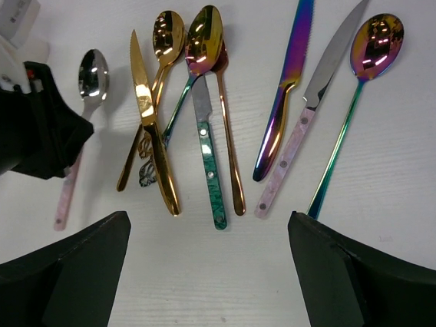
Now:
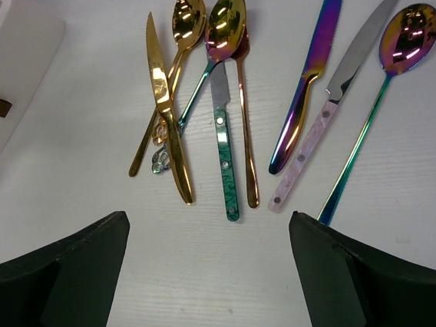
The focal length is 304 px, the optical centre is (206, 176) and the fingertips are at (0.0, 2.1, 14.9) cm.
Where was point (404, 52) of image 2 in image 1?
[373, 59]
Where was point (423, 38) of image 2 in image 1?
[389, 46]
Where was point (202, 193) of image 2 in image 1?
[189, 203]
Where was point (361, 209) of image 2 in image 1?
[344, 211]
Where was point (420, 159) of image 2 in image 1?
[396, 159]
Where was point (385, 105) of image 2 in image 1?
[360, 109]
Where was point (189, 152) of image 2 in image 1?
[174, 164]
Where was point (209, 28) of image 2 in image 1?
[188, 44]
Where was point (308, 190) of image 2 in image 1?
[292, 195]
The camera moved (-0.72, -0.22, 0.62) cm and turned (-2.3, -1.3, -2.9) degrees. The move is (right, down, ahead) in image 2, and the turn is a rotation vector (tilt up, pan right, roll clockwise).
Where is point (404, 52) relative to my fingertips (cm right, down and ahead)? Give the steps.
In image 1: (373, 59)
Lens distortion: small
Corrected for the turn = (373, 59) rotated by (2.3, 1.3, 2.9) degrees = (391, 52)
Shift in x = 391 - 404 = -13 px
Pixels from centre = 391 - 206 = 185 px
Depth = (focal length * move right - pixels from centre * move ahead) / shift = (304 * (-0.72) - 185 * 0.62) / (-13) = (-218.88 - 114.7) / (-13) = -333.58 / (-13) = 25.7 cm
Right of the camera ≈ 17.0 cm
Down from the camera ≈ -10.6 cm
Offset = (right, down, depth) - fingertips = (17.0, -10.6, 25.7) - (0.0, 2.1, 14.9) = (17.0, -12.7, 10.8) cm
If I closed now, would that point be between the fingertips? no
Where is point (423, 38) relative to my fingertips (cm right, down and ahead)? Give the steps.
In image 1: (389, 46)
Lens distortion: small
Corrected for the turn = (389, 46) rotated by (2.3, 1.3, 2.9) degrees = (409, 39)
Shift in x = 409 - 423 = -14 px
Pixels from centre = 409 - 206 = 203 px
Depth = (focal length * move right - pixels from centre * move ahead) / shift = (304 * (-0.72) - 203 * 0.62) / (-14) = (-218.88 - 125.86) / (-14) = -344.74 / (-14) = 24.6 cm
Right of the camera ≈ 17.8 cm
Down from the camera ≈ -11.3 cm
Offset = (right, down, depth) - fingertips = (17.8, -11.3, 24.6) - (0.0, 2.1, 14.9) = (17.8, -13.4, 9.7) cm
If I closed now, would that point be between the fingertips? no
